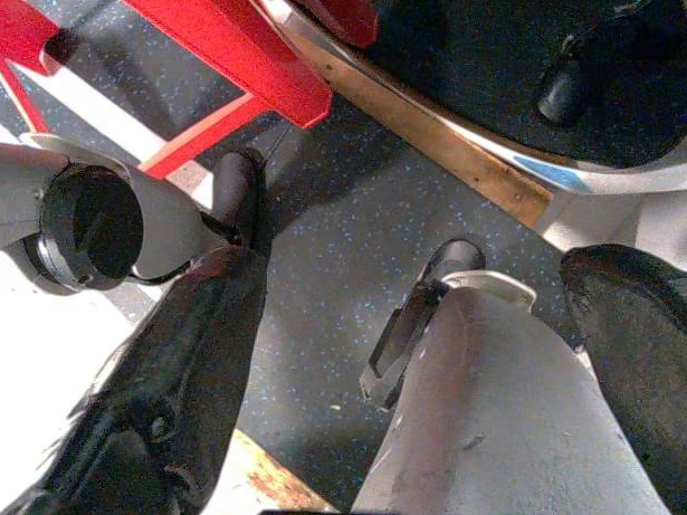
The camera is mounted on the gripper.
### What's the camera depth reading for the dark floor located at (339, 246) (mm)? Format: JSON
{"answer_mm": 609}

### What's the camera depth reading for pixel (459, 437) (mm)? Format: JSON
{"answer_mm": 118}

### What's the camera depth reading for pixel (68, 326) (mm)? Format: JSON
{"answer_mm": 706}

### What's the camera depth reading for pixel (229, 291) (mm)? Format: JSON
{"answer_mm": 75}

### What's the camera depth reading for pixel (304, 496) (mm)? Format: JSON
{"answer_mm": 636}

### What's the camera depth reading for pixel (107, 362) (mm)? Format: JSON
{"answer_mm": 67}

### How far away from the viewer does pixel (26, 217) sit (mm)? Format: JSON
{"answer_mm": 231}

